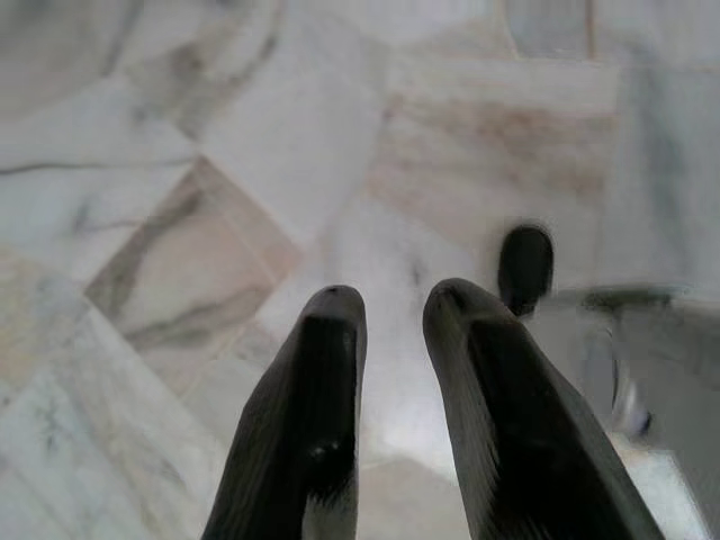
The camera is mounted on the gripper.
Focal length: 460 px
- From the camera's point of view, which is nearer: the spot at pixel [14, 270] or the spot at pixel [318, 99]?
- The spot at pixel [318, 99]
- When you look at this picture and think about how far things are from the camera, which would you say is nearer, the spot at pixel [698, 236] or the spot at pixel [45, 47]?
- The spot at pixel [698, 236]
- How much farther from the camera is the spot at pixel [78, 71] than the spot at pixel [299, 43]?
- Roughly 5.3 in
